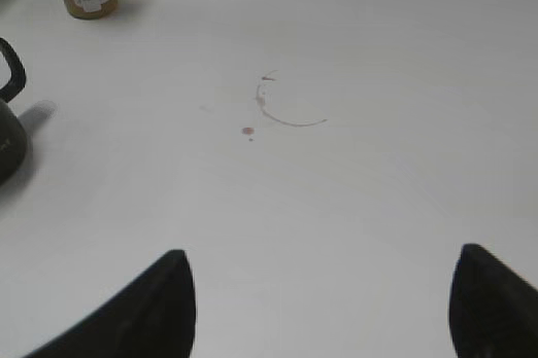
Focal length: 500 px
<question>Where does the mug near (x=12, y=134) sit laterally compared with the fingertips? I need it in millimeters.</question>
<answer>Roughly 228 mm left.</answer>
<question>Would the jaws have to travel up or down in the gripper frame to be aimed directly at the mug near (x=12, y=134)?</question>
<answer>Move down.</answer>
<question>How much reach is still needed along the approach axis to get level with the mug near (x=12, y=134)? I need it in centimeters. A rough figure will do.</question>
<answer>Close to 27 cm.</answer>
